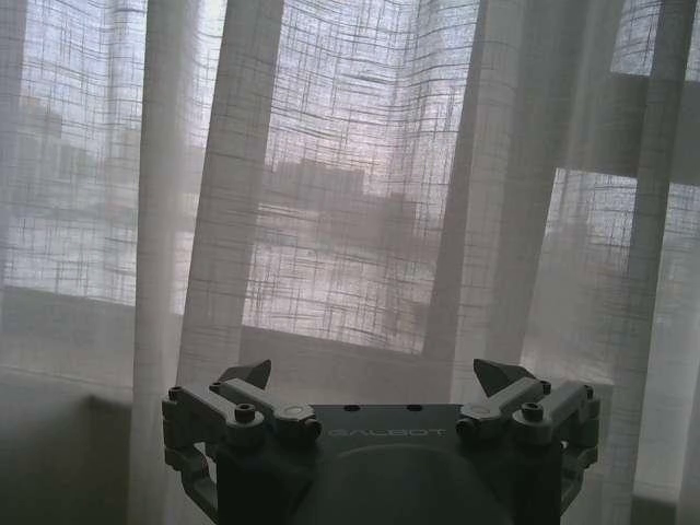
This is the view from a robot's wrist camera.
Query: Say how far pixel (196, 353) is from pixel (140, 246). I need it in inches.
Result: 5.2 in.
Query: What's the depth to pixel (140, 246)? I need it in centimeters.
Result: 45.1 cm.
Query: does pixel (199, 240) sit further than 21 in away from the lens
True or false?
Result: False.
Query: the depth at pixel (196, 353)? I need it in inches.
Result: 16.3 in.
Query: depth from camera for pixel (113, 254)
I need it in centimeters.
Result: 51.8 cm.
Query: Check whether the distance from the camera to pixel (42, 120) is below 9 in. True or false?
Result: False.
